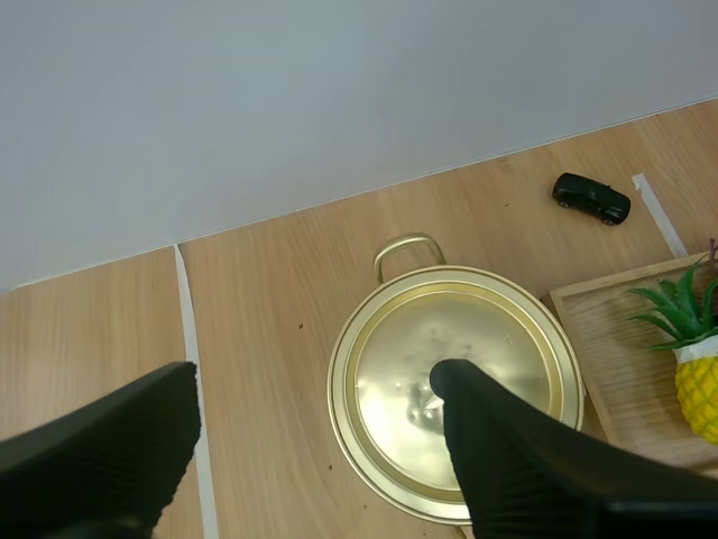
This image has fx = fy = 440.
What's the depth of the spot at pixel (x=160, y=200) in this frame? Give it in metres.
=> 0.374 metres.
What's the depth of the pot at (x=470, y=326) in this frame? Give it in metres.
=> 0.312 metres.
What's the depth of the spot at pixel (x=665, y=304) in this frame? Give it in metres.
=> 0.322 metres.
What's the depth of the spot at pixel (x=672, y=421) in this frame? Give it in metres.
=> 0.332 metres.
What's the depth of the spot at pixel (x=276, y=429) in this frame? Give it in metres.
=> 0.373 metres.
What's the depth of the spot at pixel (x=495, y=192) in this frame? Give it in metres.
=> 0.425 metres.
